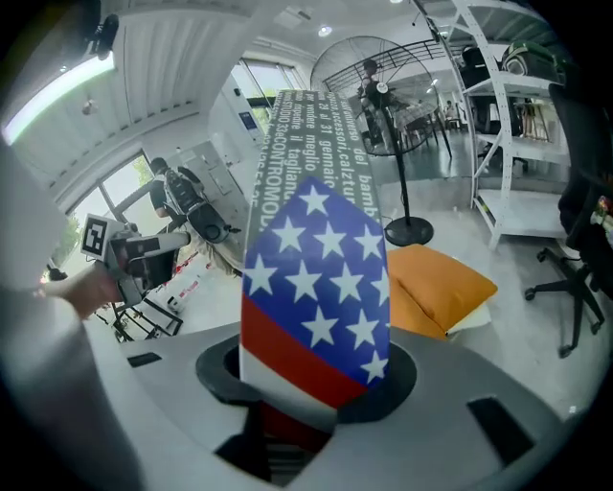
- the spot at (202, 315) ↔ the spot at (177, 286) distance (metres): 0.7
- the spot at (393, 186) → the spot at (186, 278) length (metres): 2.9
- depth of the spot at (186, 278) (metres): 1.7
- the spot at (393, 186) observed depth (metres): 1.3
- the spot at (217, 307) observed depth (metres): 1.5
- lens-to-spot at (425, 313) distance (metres): 0.3
- the spot at (202, 315) depth from viewpoint (metres): 1.5
